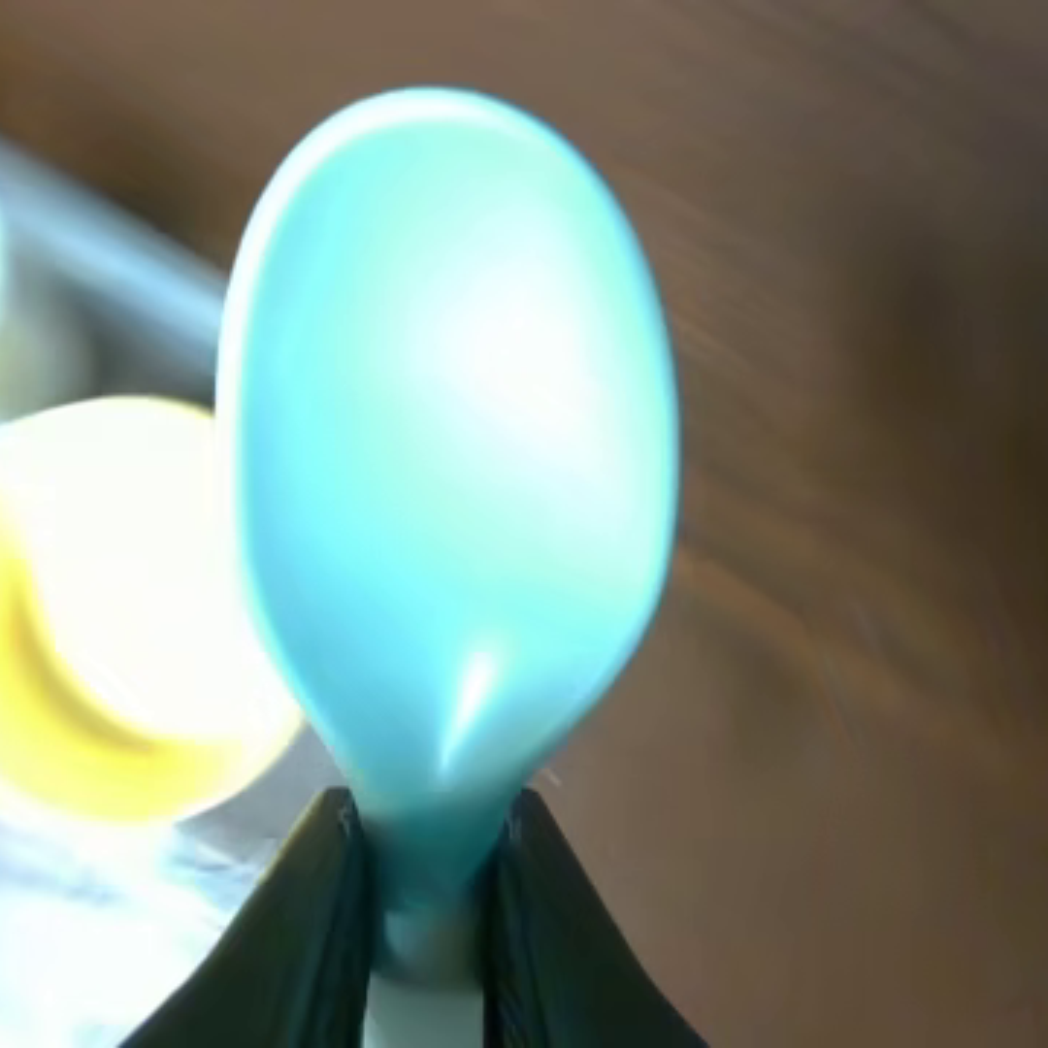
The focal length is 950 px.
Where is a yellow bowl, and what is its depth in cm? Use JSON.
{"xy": [42, 740], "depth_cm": 27.5}
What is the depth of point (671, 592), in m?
0.32
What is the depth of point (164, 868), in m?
0.32
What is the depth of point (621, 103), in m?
0.33
